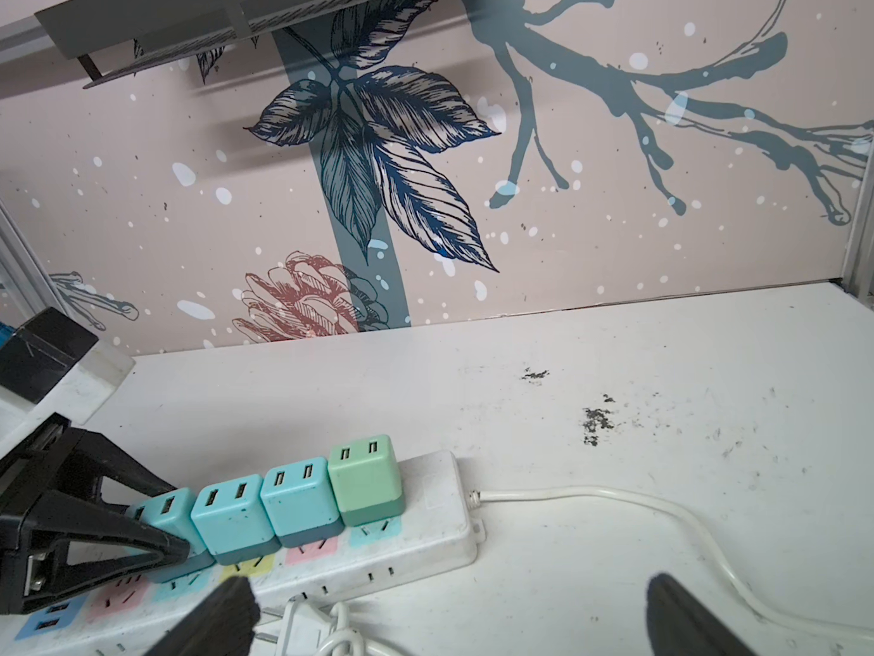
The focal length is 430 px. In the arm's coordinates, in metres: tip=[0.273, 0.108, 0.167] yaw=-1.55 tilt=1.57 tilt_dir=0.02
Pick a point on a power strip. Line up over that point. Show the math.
Power strip: pixel (111, 622)
Where the gripper would land: below the image
Error right in the image: about -0.231 m
Error up in the image: about 0.101 m
Image right, in the arm's axes = (cos(yaw), sin(yaw)) = (cos(-1.55), sin(-1.55)) = (0.021, -1.000)
Image up, in the arm's axes = (-sin(yaw), cos(yaw)) = (1.000, 0.021)
Move = error right * image right + error up * image up = -0.231 * (0.021, -1.000) + 0.101 * (1.000, 0.021) = (0.096, 0.233) m
Target = tip + move = (0.273, 0.108) + (0.096, 0.233) = (0.369, 0.341) m
Distance to move = sqrt(0.096^2 + 0.233^2) = 0.252 m
Lined up already (within 0.02 m)? 0.252 >= 0.02, so no
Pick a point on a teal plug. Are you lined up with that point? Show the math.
Teal plug: pixel (233, 525)
Where the gripper would land: below the image
Error right in the image: about -0.146 m
Error up in the image: about 0.124 m
Image right, in the arm's axes = (cos(yaw), sin(yaw)) = (cos(-1.55), sin(-1.55)) = (0.021, -1.000)
Image up, in the arm's axes = (-sin(yaw), cos(yaw)) = (1.000, 0.021)
Move = error right * image right + error up * image up = -0.146 * (0.021, -1.000) + 0.124 * (1.000, 0.021) = (0.121, 0.149) m
Target = tip + move = (0.273, 0.108) + (0.121, 0.149) = (0.394, 0.257) m
Distance to move = sqrt(0.121^2 + 0.149^2) = 0.192 m
Lined up (within 0.02 m)? 0.192 >= 0.02, so no
